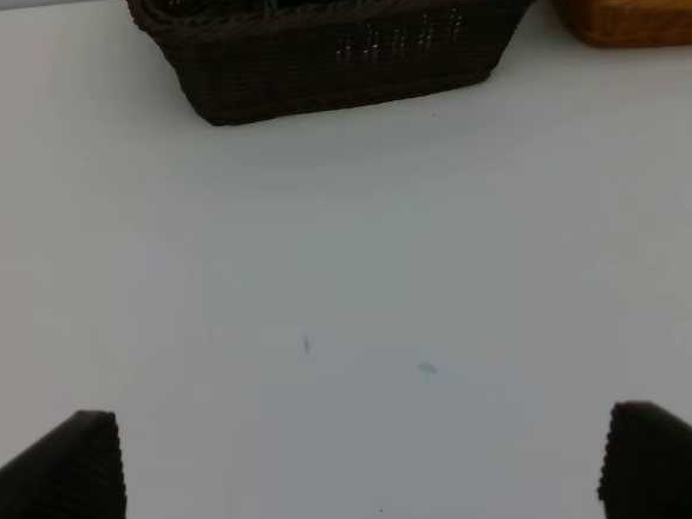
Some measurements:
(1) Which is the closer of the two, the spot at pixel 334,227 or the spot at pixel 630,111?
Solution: the spot at pixel 334,227
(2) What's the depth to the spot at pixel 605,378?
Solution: roughly 16.8 inches
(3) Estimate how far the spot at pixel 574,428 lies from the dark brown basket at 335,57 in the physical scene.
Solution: roughly 11.5 inches
